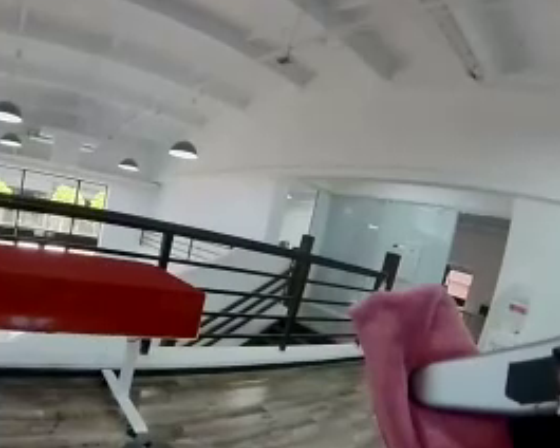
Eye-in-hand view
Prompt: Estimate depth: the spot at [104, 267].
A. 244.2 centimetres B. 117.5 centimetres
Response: B

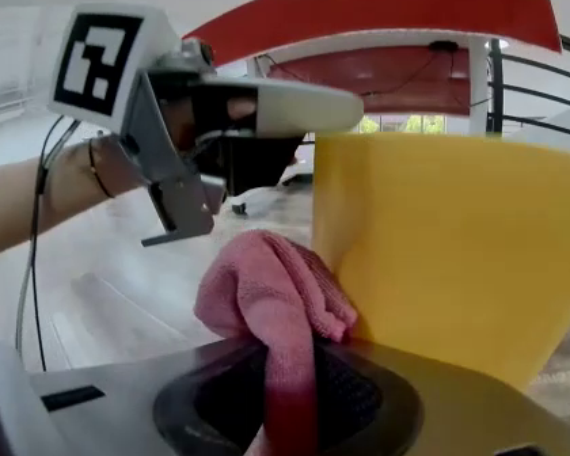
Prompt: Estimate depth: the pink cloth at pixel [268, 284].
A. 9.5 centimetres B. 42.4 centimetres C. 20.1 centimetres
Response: A

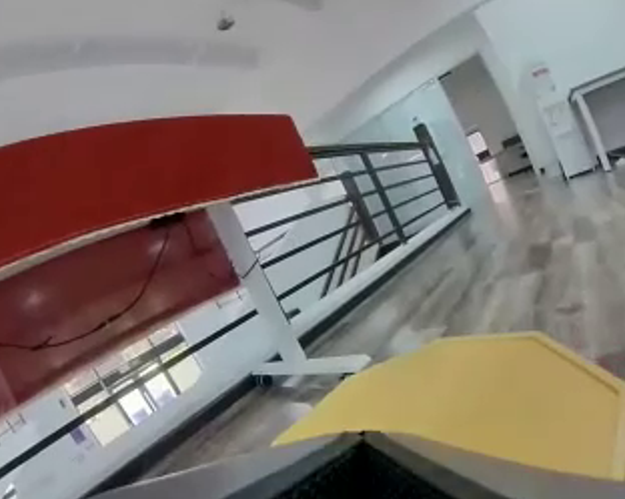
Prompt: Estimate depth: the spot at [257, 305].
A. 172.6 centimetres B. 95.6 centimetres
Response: B

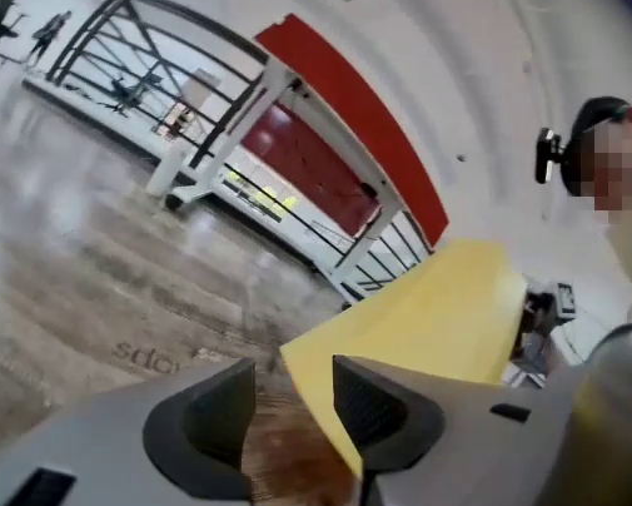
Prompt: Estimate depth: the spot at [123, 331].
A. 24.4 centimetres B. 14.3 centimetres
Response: B

